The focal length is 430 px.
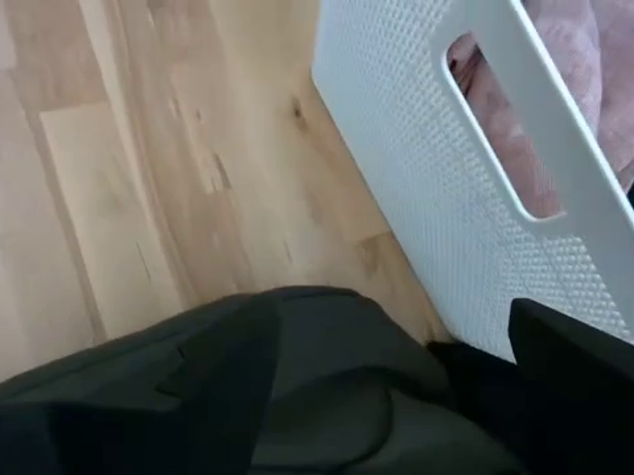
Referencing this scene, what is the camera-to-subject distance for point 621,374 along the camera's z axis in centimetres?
6.3

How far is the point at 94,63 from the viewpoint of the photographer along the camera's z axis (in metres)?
0.318

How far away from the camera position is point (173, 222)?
31.1 cm

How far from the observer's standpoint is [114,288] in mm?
298

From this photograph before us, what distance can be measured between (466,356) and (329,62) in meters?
0.232

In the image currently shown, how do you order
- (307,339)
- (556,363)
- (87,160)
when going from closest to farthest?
(556,363)
(307,339)
(87,160)

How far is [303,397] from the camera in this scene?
222 mm

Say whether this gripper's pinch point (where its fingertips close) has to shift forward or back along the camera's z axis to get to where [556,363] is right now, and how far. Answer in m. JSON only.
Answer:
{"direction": "back", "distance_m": 0.027}

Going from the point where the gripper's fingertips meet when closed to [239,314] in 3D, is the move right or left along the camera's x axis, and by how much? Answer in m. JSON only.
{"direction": "left", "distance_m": 0.037}

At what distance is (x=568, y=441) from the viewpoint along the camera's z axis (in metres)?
0.078

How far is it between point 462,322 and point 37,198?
29.8cm

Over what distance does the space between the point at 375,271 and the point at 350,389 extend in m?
0.115

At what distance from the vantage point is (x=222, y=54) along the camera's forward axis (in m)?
0.336

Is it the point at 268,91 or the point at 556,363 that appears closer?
the point at 556,363

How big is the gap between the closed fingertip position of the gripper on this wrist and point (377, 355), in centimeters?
15.5

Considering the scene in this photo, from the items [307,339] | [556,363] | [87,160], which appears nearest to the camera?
[556,363]

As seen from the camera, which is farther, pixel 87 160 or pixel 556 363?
pixel 87 160

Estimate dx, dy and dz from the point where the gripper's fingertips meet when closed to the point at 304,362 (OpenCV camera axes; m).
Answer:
(-0.027, 0.047, 0.121)

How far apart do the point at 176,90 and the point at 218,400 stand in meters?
0.302

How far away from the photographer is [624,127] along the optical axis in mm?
224

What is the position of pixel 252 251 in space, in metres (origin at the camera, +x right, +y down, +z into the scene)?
(-0.046, 0.010, 0.318)

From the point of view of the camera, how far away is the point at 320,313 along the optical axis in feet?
0.813

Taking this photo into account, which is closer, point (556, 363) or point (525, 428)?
point (556, 363)

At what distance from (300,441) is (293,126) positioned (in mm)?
226

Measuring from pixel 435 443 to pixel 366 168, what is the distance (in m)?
0.193

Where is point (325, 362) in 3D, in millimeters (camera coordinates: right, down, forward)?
(5, 68, 234)

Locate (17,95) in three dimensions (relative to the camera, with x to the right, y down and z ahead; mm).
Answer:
(-200, -95, 306)
